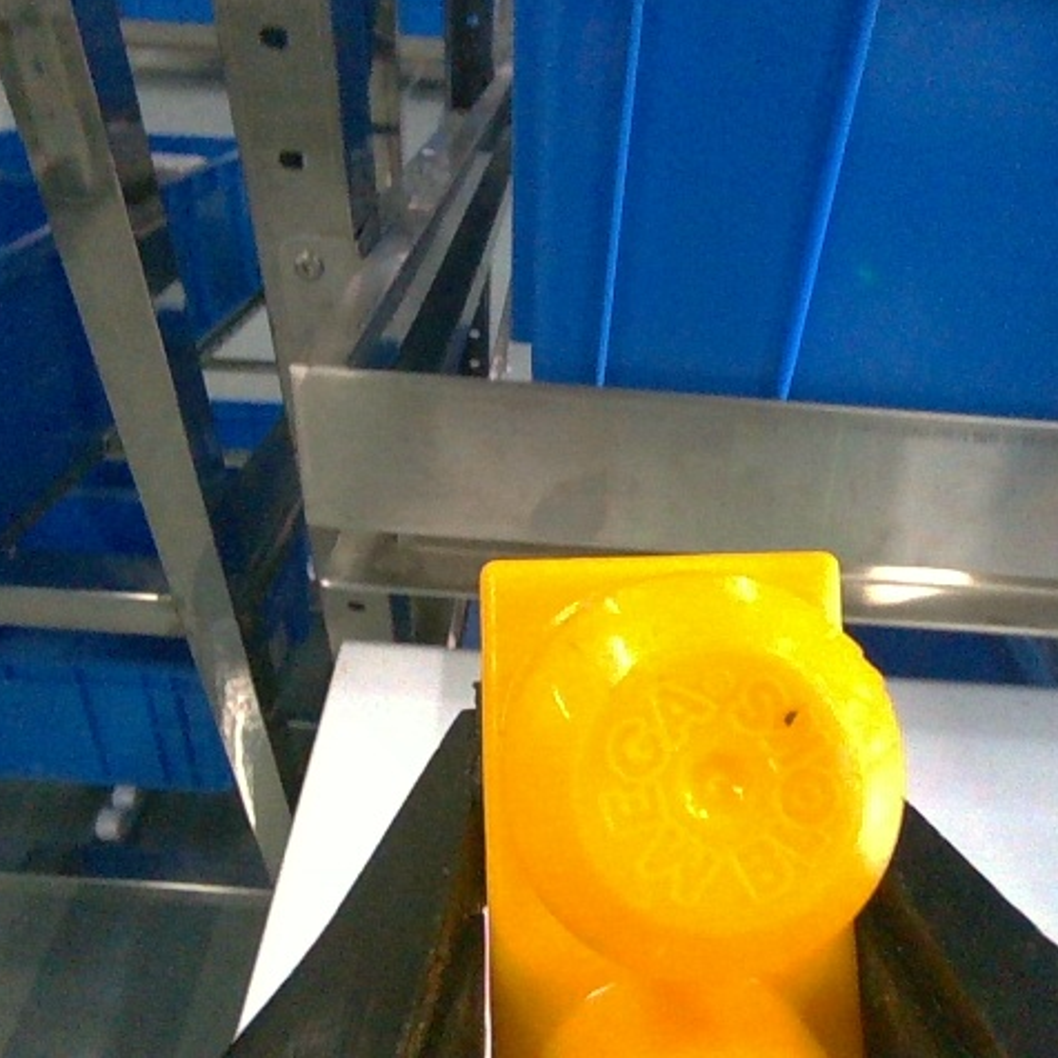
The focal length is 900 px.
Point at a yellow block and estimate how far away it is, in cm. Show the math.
Position in the image: (694, 756)
Edges: (485, 805), (901, 805)
Apparent span = 901 − 485 = 416 px
Physical span ≈ 3.2 cm
Distance from the camera = focal length × physical span ÷ apparent span = 900 × 3.2 ÷ 416 = 6.9 cm
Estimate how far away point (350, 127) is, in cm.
39.1
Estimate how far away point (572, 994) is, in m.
0.070
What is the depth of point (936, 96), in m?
0.267
